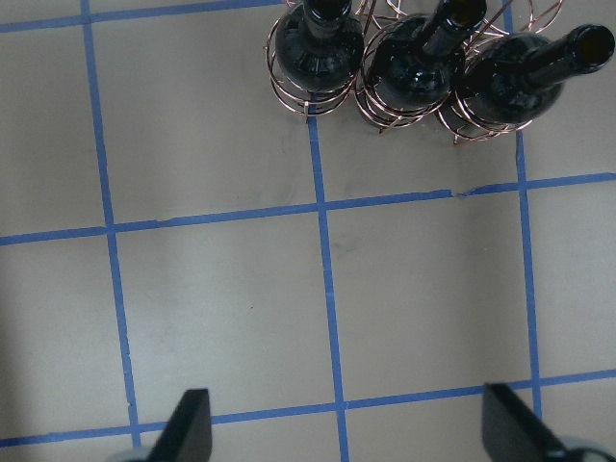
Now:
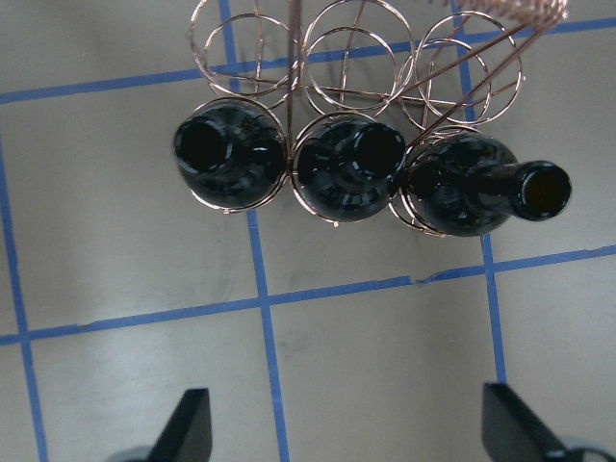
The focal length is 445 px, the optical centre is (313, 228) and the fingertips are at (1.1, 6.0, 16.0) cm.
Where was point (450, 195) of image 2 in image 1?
[505, 83]
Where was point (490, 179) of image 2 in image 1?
[541, 55]
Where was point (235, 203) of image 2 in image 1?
[320, 85]
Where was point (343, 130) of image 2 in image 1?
[414, 23]
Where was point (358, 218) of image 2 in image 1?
[420, 107]
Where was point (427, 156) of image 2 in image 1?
[482, 56]
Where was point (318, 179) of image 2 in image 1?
[393, 66]
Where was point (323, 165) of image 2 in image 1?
[401, 51]
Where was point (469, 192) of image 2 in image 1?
[522, 75]
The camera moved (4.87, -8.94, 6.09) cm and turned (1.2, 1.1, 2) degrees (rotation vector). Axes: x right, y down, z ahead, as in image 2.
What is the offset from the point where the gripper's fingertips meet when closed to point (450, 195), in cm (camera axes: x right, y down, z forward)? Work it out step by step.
Same point in image 1: (505, 83)
Lens distortion: small
Without the rotation = (505, 83) rotated by (-1.2, -1.1, -2) degrees = (489, 88)
Shift in y = 88 - 195 = -107 px
Pixels from centre = 88 - 228 = -140 px
Depth = (focal length * move down - pixels from centre * move ahead) / shift = (445 * (-8.94) - (-140) * 6.09) / (-107) = (-3978.3 - (-852.6)) / (-107) = -3125.7 / (-107) = 29.2 cm
Right of the camera = (x - centre x) * depth / focal length = (450 - 313) * 29.2 / 445 = 9.0 cm
Down from the camera = (y - centre y) * depth / focal length = (195 - 228) * 29.2 / 445 = -2.2 cm
Offset = (right, down, depth) - fingertips = (9.0, -2.2, 29.2) - (1.1, 6.0, 16.0) = (7.9, -8.2, 13.2) cm
Between the fingers? no
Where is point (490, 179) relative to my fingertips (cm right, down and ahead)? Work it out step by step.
Same point in image 1: (541, 55)
Lens distortion: small
Without the rotation = (541, 55) rotated by (-1.2, -1.1, -2) degrees = (523, 60)
Shift in y = 60 - 179 = -119 px
Pixels from centre = 60 - 228 = -168 px
Depth = (focal length * move down - pixels from centre * move ahead) / shift = (445 * (-8.94) - (-168) * 6.09) / (-119) = (-3978.3 - (-1023.12)) / (-119) = -2955.18 / (-119) = 24.8 cm
Right of the camera = (x - centre x) * depth / focal length = (490 - 313) * 24.8 / 445 = 9.9 cm
Down from the camera = (y - centre y) * depth / focal length = (179 - 228) * 24.8 / 445 = -2.7 cm
Offset = (right, down, depth) - fingertips = (9.9, -2.7, 24.8) - (1.1, 6.0, 16.0) = (8.8, -8.7, 8.8) cm
Between the fingers? no
